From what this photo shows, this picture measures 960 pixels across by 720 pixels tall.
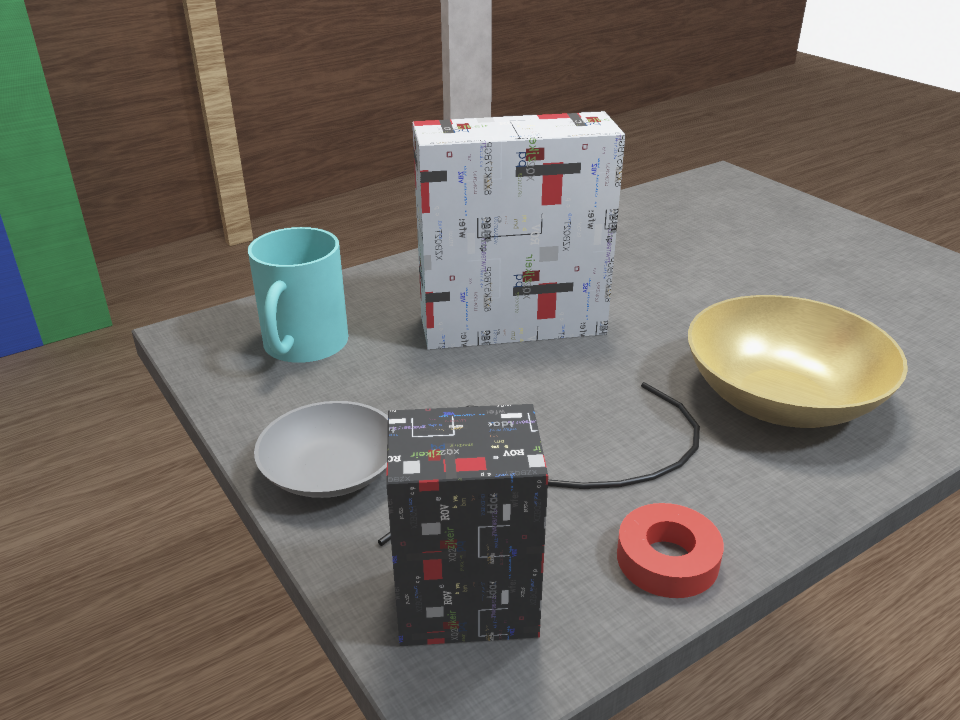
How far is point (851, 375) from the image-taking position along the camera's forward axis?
0.73m

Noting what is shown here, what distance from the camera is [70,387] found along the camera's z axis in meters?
2.38

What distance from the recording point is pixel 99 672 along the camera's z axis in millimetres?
1610

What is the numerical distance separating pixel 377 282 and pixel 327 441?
0.27 metres

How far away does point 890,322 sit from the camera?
832mm

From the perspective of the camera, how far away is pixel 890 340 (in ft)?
2.33

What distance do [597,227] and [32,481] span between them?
179.4cm

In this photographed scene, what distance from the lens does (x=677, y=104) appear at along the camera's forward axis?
450.9 cm

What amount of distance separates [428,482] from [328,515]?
18.8 centimetres

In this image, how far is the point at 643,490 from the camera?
63.4 cm

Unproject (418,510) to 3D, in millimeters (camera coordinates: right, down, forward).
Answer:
(-33, 80, 459)

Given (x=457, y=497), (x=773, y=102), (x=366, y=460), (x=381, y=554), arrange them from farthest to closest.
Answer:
(x=773, y=102) > (x=366, y=460) > (x=381, y=554) > (x=457, y=497)

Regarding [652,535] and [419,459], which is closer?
[419,459]

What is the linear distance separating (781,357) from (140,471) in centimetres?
172.8

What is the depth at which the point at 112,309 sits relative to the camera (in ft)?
8.98

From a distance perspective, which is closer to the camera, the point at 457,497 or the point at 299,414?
the point at 457,497

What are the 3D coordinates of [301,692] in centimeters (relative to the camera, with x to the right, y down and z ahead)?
(-32.4, 60.3, 157.4)

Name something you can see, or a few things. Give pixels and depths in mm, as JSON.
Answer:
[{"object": "box", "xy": [466, 522], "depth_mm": 467}, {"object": "bowl", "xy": [324, 448], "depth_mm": 669}]
